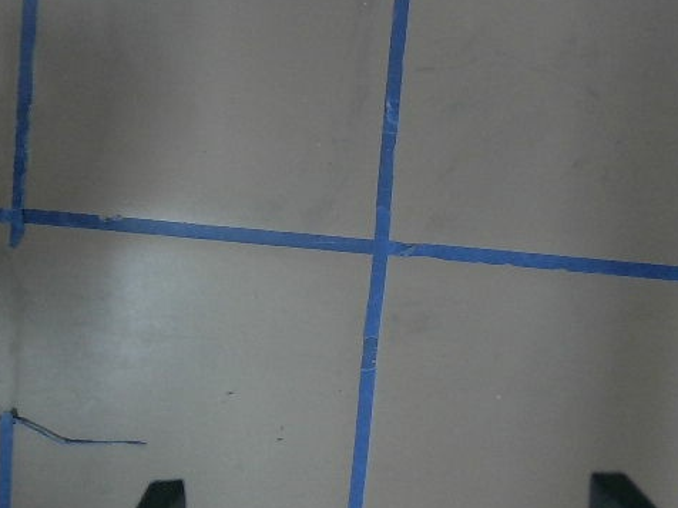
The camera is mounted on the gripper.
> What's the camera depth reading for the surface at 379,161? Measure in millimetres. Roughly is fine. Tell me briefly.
Estimated at 443 millimetres.
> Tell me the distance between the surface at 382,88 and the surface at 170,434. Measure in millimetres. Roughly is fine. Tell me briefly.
Looks like 278 millimetres.
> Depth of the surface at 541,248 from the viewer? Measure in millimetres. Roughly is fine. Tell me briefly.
Depth: 448 millimetres.
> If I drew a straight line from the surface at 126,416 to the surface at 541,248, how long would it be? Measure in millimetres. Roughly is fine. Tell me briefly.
Roughly 308 millimetres.
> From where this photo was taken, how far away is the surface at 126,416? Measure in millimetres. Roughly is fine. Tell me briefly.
The depth is 460 millimetres.
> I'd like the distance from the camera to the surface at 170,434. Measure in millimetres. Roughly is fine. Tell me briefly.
I'd say 461 millimetres.
